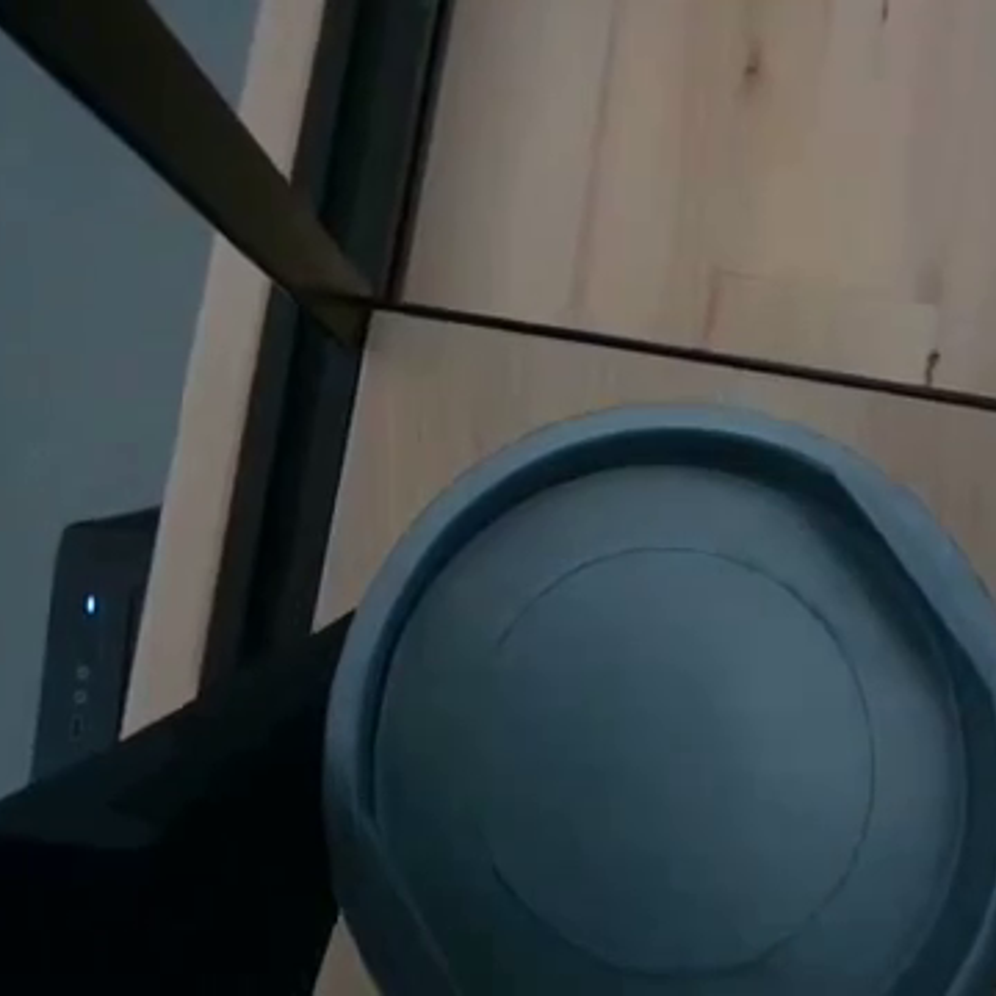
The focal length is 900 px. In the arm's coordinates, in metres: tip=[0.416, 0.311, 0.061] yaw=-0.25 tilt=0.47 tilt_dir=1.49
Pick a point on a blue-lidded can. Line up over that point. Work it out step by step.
Blue-lidded can: at (681, 704)
Going straight down, the gripper lands at: (670, 663)
Error right in the picture ≈ 0.002 m
Error up in the picture ≈ -0.003 m
Picture right, in the arm's axes = (cos(yaw), sin(yaw)) = (cos(-0.25), sin(-0.25)) = (0.969, -0.247)
Picture up, in the arm's axes = (-sin(yaw), cos(yaw)) = (0.247, 0.969)
Move = error right × picture right + error up × picture up = 0.002 × (0.969, -0.247) + (-0.003) × (0.247, 0.969) = (0.001, -0.003) m
New position = tip + move = (0.416, 0.311) + (0.001, -0.003) = (0.417, 0.308) m
Distance to move = √(0.001² + (-0.003)²) = 0.003 m
Lined up to begin with (within 0.02 m)? 0.003 < 0.02, so yes
